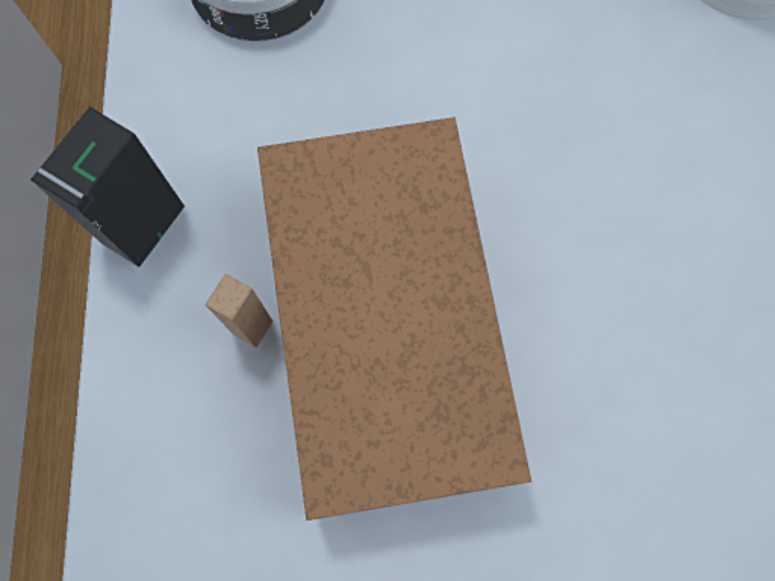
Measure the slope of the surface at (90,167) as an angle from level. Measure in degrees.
0
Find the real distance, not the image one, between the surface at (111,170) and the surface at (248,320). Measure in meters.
0.092
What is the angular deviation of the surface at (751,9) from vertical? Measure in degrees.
5
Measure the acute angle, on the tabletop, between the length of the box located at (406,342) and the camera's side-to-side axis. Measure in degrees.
81
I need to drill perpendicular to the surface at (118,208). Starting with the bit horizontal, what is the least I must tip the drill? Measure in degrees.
0
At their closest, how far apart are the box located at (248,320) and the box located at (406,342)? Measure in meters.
0.009
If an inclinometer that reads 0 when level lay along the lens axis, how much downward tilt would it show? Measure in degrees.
74
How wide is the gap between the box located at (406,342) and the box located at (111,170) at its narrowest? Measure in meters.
0.049
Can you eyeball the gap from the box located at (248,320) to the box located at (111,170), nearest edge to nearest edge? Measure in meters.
0.064
